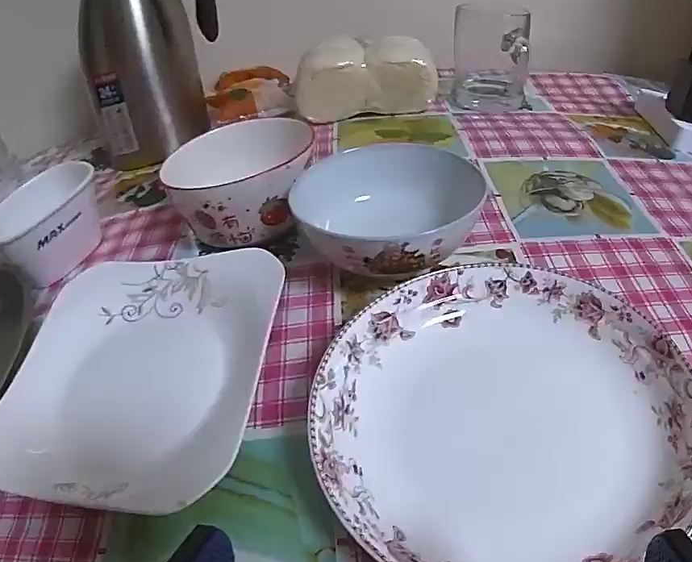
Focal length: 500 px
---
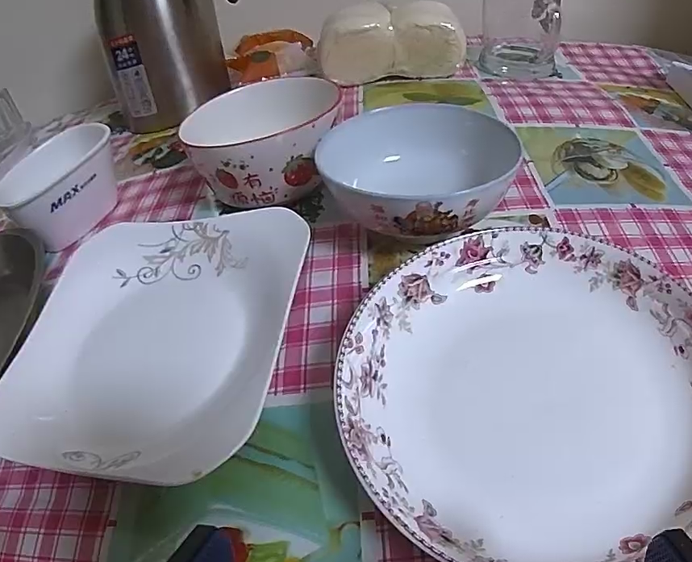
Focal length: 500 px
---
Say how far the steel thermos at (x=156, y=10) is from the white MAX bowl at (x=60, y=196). approx. 22.2 cm
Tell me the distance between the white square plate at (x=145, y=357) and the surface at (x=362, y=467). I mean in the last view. approx. 14.6 cm
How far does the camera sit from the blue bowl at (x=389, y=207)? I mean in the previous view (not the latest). approx. 32.9 cm
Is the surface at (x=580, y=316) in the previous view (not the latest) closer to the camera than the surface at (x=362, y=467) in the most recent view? no
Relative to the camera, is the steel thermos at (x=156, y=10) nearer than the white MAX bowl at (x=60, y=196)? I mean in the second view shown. no
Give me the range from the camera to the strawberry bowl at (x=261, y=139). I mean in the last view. approx. 28.5 cm
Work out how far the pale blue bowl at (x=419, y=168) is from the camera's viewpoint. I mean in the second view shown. approx. 31.2 cm
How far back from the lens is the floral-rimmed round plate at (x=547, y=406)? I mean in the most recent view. approx. 19.2 cm
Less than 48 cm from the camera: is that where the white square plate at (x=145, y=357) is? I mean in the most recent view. yes
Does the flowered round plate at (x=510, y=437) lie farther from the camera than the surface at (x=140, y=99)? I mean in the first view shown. no
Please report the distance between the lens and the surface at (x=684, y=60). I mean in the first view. approx. 40.1 cm
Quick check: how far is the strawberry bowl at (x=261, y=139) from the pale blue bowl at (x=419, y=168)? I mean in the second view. approx. 10.0 cm
